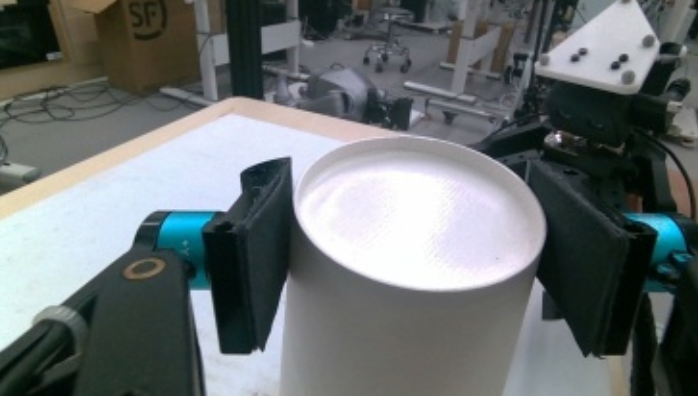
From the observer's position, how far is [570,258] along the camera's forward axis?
0.268 feet

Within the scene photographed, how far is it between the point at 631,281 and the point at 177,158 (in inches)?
19.73

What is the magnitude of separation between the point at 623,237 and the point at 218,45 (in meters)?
2.389

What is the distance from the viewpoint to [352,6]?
4.816 m

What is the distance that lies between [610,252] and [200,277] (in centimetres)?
7.4

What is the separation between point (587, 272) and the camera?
0.249 feet

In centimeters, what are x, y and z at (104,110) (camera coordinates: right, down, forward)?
(-128.1, -46.2, 224.1)

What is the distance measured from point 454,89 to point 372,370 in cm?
279.9

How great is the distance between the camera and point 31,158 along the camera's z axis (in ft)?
5.864

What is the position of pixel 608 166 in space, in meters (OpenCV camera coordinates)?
(0.140, -0.017, 0.216)

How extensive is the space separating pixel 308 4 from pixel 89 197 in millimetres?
4167

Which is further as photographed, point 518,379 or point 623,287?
point 518,379

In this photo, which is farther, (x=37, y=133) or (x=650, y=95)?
(x=37, y=133)

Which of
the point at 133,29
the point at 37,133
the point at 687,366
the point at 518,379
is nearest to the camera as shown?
the point at 687,366

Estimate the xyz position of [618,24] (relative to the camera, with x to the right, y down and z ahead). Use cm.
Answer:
(14.3, -9.3, 21.0)

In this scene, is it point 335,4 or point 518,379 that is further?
point 335,4

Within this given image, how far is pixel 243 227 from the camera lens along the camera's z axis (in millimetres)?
74

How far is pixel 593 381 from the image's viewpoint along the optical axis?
0.901 feet

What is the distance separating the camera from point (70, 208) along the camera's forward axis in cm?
40.6

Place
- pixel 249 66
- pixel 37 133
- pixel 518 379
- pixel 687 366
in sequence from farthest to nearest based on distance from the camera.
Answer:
pixel 37 133 → pixel 249 66 → pixel 518 379 → pixel 687 366

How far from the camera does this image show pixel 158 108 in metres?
2.318

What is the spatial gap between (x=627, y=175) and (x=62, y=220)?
1.464 ft

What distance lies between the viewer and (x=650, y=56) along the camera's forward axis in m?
0.188
